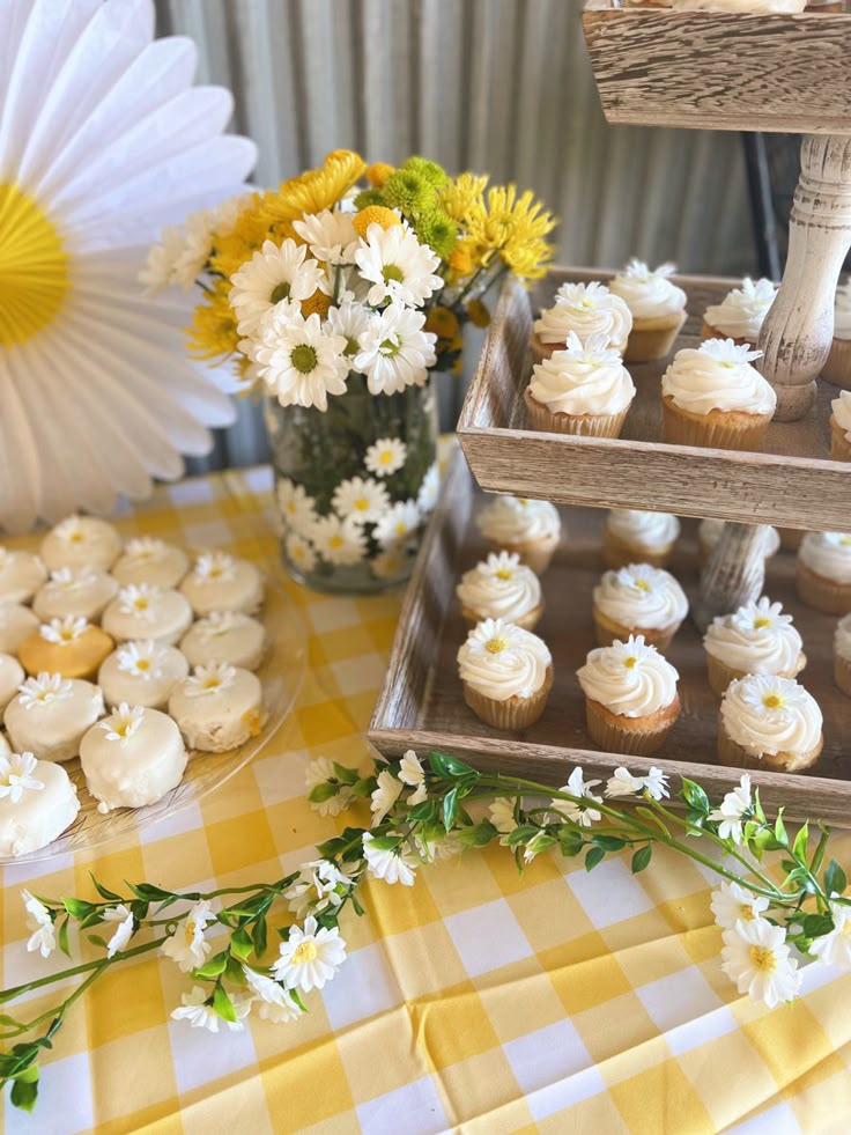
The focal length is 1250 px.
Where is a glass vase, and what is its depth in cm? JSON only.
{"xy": [354, 486], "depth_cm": 88.7}
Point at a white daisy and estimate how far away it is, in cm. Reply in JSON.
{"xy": [273, 282], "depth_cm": 74.4}
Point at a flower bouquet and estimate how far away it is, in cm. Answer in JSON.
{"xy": [352, 338], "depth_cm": 74.8}
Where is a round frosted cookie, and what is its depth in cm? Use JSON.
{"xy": [132, 758], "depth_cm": 77.1}
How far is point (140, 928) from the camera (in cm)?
72.6
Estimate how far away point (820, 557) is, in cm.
88.8
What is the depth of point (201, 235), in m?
0.809
